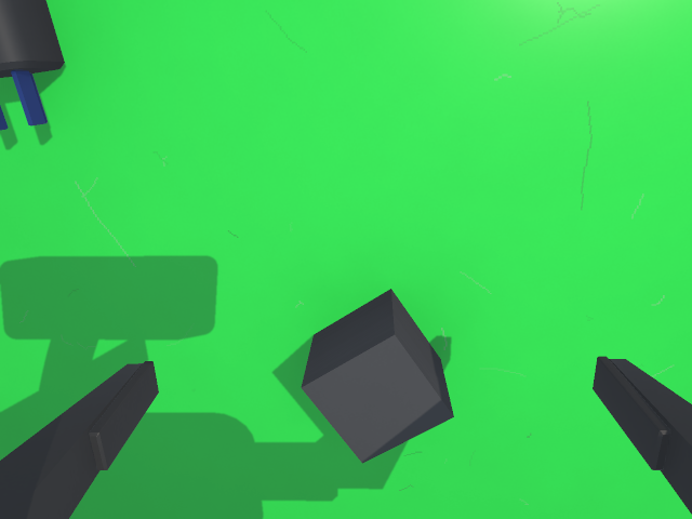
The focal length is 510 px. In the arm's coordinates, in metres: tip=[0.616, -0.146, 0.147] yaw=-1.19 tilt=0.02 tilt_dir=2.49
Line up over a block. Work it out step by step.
Block: pixel (376, 377)
Spot straight below the gripper: (372, 272)
Gap right in the image: about 0.001 m
Gap up in the image: about -0.022 m
Image right, in the arm's axes = (cos(yaw), sin(yaw)) = (cos(-1.19), sin(-1.19)) = (0.372, -0.928)
Image up, in the arm's axes = (-sin(yaw), cos(yaw)) = (0.928, 0.372)
Move = gap right * image right + gap up * image up = 0.001 * (0.372, -0.928) + (-0.022) * (0.928, 0.372) = (-0.020, -0.009) m
Target = tip + move = (0.616, -0.146) + (-0.020, -0.009) = (0.596, -0.155) m
Distance to move = sqrt((-0.020)^2 + (-0.009)^2) = 0.022 m
Already lined up (within 0.02 m)? 0.022 >= 0.02, so no
